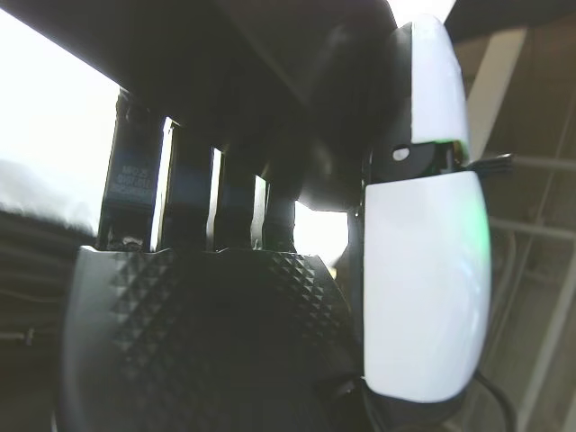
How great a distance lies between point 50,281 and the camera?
34.8 centimetres

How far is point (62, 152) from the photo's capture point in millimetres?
306

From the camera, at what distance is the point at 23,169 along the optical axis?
0.951 feet

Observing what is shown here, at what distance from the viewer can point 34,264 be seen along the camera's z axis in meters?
0.325

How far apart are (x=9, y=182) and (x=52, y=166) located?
0.040m

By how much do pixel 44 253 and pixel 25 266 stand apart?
0.077ft

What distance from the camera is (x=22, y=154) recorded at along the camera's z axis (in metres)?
0.284

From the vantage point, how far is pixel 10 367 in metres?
0.422

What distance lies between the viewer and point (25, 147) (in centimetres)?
28.3

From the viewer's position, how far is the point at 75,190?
1.071 ft

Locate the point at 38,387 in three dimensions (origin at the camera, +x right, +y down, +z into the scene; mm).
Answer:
(-400, 231, 444)

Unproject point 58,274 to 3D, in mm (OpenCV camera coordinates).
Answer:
(-283, 43, 348)

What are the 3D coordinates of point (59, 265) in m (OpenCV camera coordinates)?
(-0.279, 0.033, 0.344)

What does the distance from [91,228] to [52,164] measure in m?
0.080

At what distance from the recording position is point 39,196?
30.6 cm
